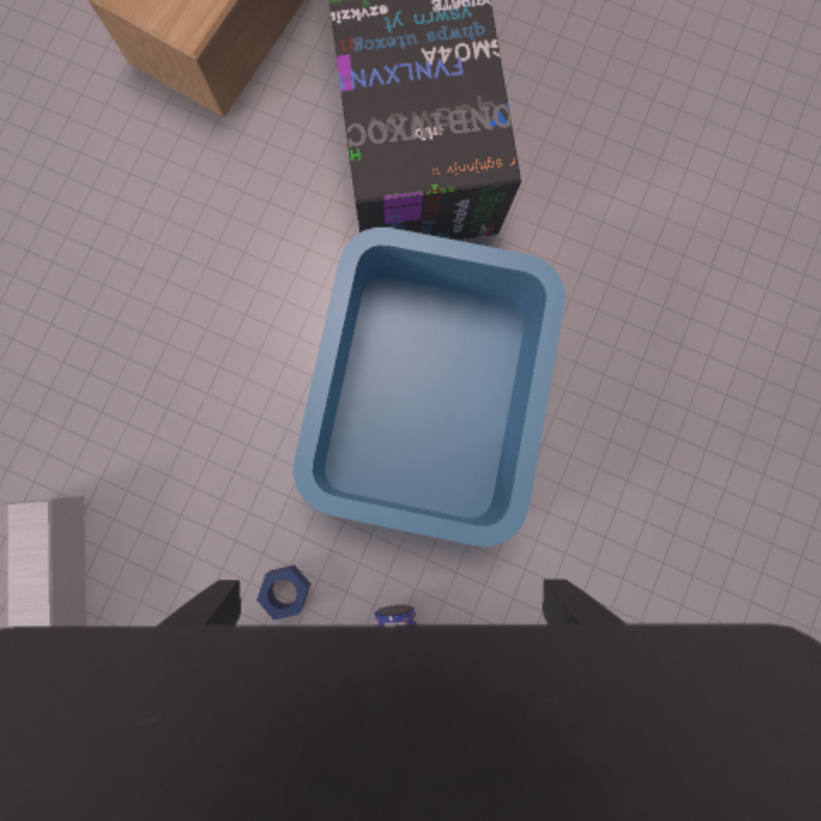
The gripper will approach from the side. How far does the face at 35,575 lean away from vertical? Roughly 90 deg
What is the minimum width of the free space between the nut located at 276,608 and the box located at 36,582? Roughly 2.6 inches
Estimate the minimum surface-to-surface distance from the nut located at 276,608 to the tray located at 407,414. Roughly 1.0 inches
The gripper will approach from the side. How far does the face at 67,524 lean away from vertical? Roughly 0 deg
